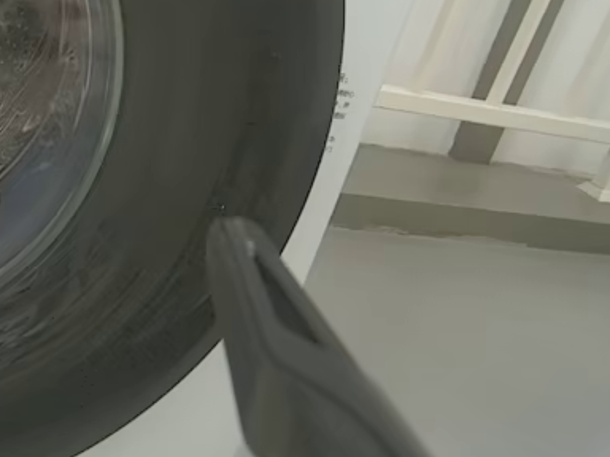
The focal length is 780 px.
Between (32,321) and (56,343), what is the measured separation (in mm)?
17

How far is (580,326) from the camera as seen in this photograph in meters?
1.49

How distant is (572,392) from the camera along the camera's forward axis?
128.5cm

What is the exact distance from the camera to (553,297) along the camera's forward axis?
5.135 ft

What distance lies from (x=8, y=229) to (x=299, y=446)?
1.168 ft

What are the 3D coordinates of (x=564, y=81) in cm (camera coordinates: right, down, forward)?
(56.1, -33.2, 191.8)

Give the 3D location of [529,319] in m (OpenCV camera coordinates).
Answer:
(0.357, 0.149, 1.447)

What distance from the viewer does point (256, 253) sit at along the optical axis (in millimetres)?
96

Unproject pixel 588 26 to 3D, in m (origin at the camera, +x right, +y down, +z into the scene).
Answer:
(0.596, -0.442, 1.860)

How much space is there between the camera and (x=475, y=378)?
121.7cm

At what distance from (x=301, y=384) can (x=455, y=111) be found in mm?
1676

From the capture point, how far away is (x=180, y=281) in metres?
0.40

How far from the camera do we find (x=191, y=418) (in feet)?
1.65

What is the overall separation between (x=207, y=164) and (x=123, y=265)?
0.07m

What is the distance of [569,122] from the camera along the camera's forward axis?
6.134ft

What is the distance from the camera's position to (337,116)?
1.424ft
